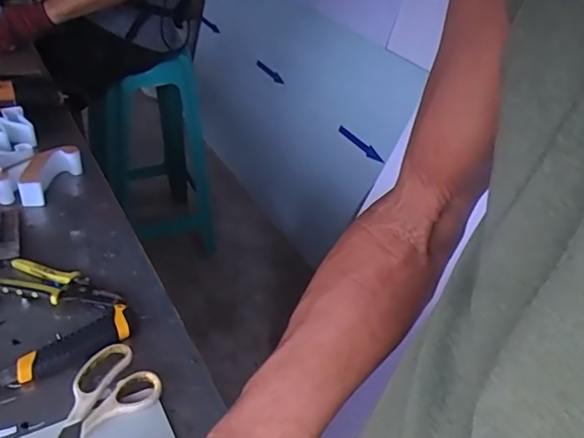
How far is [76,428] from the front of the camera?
491 mm

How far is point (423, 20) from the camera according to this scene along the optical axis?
141.2 cm

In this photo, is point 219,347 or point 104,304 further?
point 219,347

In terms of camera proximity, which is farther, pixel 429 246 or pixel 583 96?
pixel 429 246

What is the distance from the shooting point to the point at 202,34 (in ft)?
7.961

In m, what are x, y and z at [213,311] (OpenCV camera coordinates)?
(-0.251, 0.293, 1.651)

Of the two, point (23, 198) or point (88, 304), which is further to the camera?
point (23, 198)

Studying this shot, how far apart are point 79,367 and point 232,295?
1192 mm

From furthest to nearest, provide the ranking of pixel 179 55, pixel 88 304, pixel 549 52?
pixel 179 55 → pixel 88 304 → pixel 549 52

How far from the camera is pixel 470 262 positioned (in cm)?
30.6

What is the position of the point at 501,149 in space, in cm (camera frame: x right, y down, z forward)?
(10.1, -3.4, 26.1)

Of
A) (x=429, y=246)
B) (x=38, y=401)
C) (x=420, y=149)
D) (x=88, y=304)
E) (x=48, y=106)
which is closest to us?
(x=420, y=149)

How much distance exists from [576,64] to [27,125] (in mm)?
875

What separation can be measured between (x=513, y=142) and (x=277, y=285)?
1.739m

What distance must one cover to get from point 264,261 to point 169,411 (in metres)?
1.479

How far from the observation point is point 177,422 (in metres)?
0.515

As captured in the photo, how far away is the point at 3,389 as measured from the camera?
52.1 cm

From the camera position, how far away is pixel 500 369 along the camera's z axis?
22.7 centimetres

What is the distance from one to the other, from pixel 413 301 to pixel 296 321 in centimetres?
9.2

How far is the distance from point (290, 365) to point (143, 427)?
0.217 meters

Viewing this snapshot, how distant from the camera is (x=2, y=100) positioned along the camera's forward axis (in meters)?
0.926

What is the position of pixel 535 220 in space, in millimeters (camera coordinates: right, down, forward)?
(102, 1, 227)

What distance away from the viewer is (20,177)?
0.772 m
